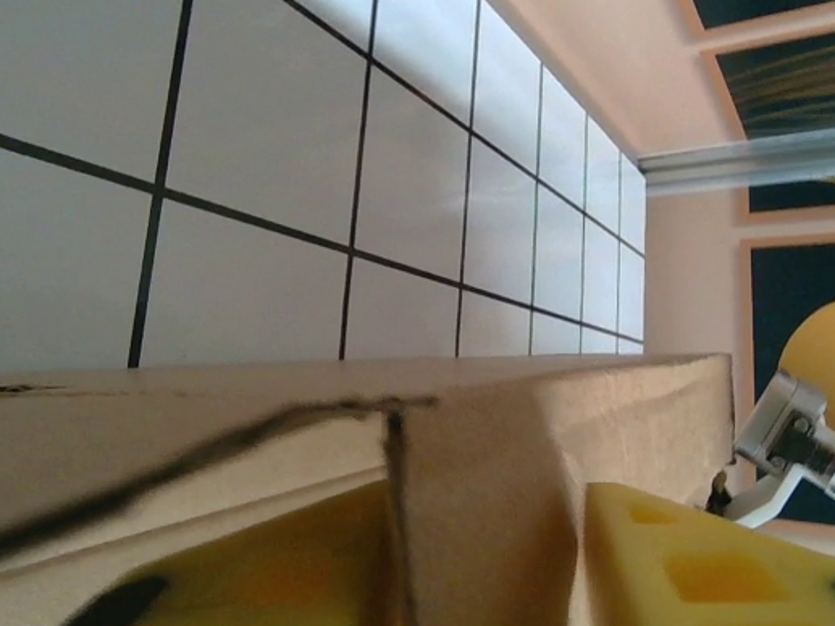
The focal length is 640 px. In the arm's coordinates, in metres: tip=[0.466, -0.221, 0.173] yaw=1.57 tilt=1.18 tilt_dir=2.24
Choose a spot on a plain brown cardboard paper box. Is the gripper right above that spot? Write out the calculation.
Plain brown cardboard paper box: pixel (485, 599)
Spot straight below the gripper: (497, 511)
Offset right in the image ≈ -0.018 m
Offset up in the image ≈ -0.006 m
Image right, in the arm's axes = (cos(yaw), sin(yaw)) = (cos(1.57), sin(1.57)) = (0.001, 1.000)
Image up, in the arm's axes = (-sin(yaw), cos(yaw)) = (-1.000, 0.001)
Move = offset right × image right + offset up × image up = -0.018 × (0.001, 1.000) + (-0.006) × (-1.000, 0.001) = (0.006, -0.018) m
Goal = tip + move = (0.466, -0.221) + (0.006, -0.018) = (0.472, -0.239) m
Length of the move = √(0.006² + (-0.018)²) = 0.019 m
Lined up (within 0.02 m)? 0.019 < 0.02, so yes
